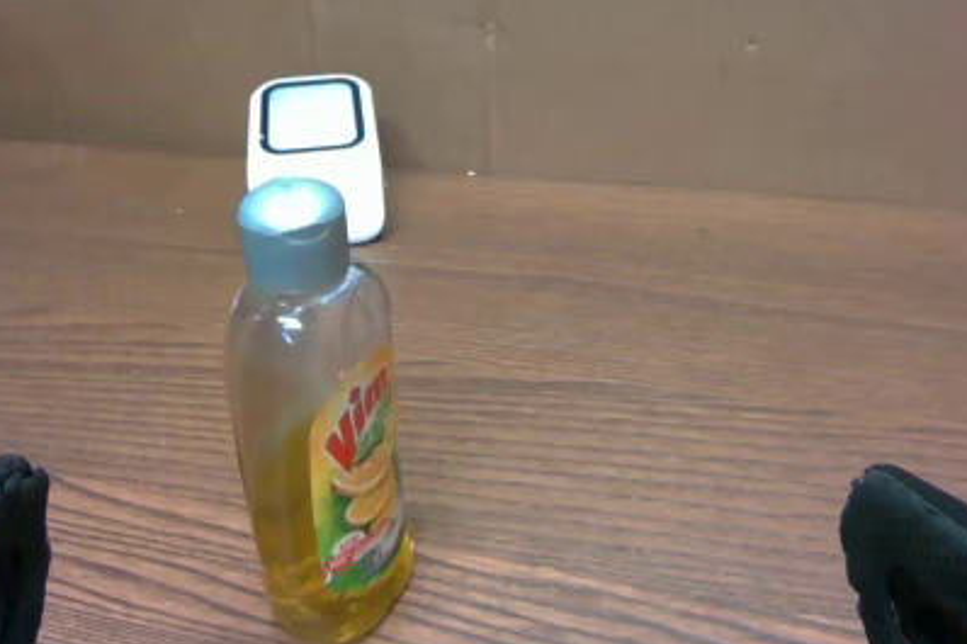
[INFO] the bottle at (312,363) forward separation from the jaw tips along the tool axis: 12.1 centimeters
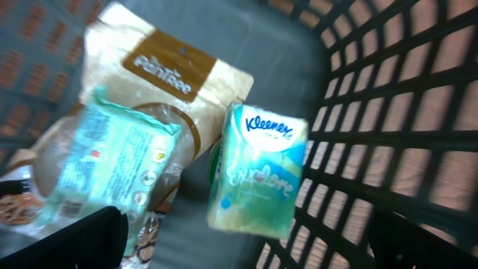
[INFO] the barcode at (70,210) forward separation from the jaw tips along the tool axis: 7.3 centimeters
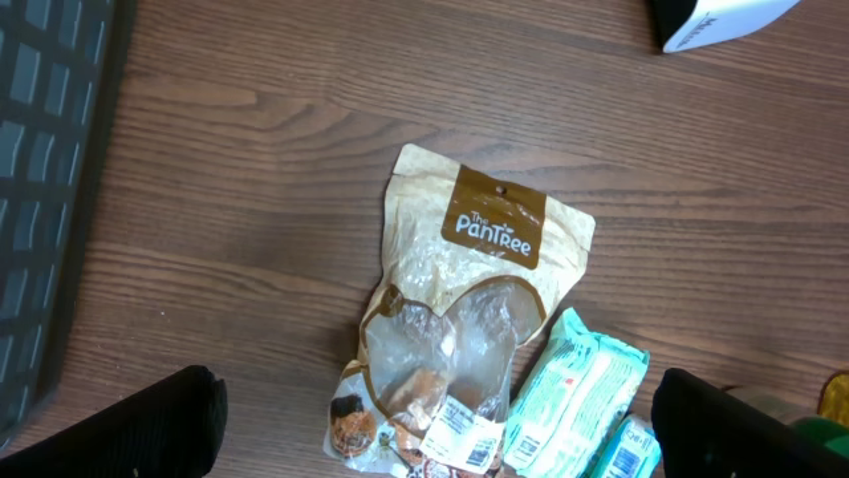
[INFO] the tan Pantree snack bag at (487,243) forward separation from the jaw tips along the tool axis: 18.5 centimeters
